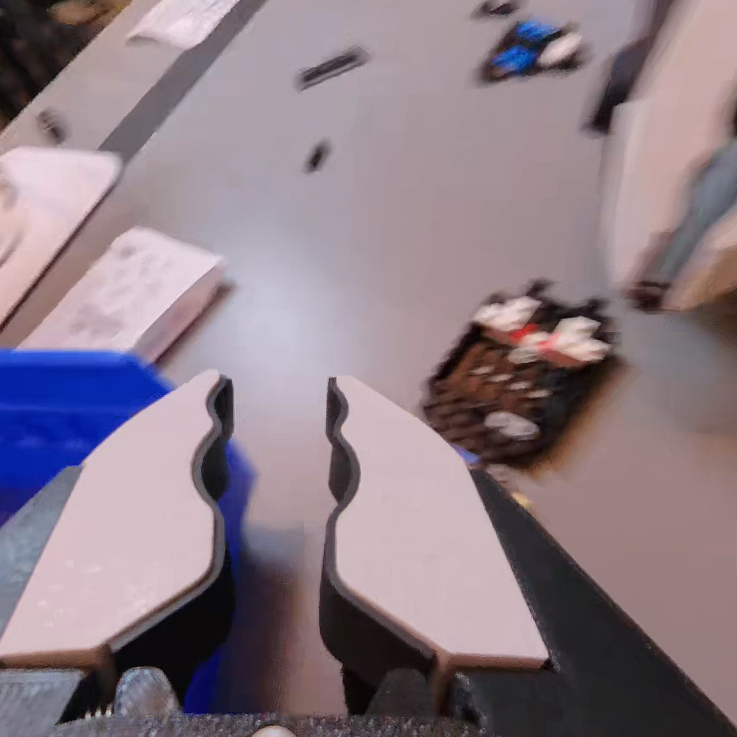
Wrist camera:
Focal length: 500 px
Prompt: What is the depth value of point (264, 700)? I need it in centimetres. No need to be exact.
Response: It's 17 cm away.

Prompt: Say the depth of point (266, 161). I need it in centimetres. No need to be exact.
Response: Approximately 34 cm.

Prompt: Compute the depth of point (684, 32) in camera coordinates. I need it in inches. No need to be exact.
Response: 7 in or so.

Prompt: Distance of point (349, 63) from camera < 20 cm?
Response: no

